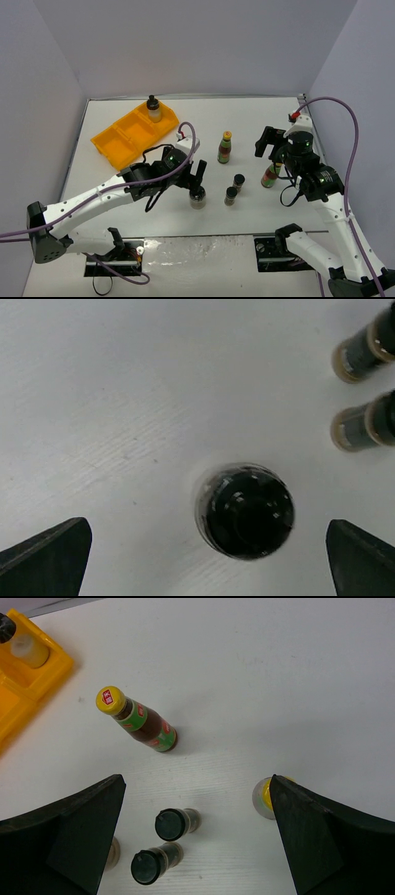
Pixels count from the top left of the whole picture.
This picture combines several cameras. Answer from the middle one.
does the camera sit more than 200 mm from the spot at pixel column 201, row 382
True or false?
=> True.
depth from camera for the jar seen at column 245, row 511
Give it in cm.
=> The depth is 21.0 cm.
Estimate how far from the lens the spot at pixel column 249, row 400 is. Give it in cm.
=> The camera is 34.8 cm from the spot at pixel column 249, row 400.
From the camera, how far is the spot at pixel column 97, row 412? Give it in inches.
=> I'd say 13.4 in.
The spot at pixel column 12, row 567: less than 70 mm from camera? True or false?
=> False.
